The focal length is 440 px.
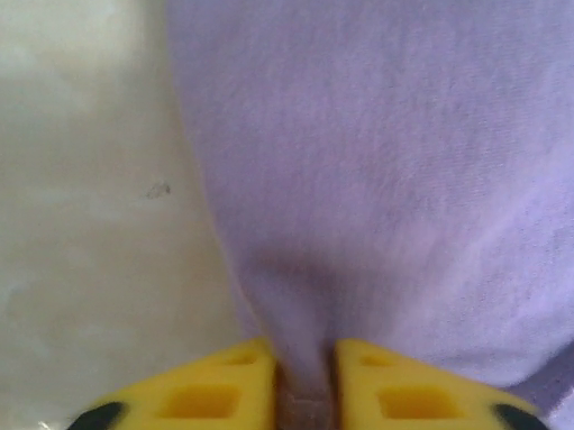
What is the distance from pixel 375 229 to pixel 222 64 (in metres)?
0.059

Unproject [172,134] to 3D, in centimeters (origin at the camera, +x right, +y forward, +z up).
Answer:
(-2.9, 11.1, 2.0)

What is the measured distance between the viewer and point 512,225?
13.1 centimetres

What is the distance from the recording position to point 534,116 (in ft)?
0.423

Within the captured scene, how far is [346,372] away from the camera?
7.6 centimetres

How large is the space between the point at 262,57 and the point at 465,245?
77 millimetres

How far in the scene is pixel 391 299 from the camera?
122 millimetres

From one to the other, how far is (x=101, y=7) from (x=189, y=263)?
2.59 inches

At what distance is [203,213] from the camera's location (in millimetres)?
114

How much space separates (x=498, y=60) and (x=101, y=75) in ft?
0.360

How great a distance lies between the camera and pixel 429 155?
4.79 inches

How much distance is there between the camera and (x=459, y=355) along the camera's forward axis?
5.13 inches

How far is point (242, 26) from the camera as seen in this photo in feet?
0.361

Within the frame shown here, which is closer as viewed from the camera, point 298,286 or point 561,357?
point 298,286

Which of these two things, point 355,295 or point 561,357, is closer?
point 355,295

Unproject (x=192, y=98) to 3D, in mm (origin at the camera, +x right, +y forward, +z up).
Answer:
(-23, 109, 29)

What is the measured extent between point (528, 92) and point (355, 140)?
0.189ft

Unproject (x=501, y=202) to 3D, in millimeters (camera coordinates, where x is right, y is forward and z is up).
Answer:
(64, 128, 4)

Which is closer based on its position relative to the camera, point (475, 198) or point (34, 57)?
point (34, 57)

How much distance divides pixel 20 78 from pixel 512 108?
0.131 meters

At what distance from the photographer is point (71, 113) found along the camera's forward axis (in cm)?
10.6
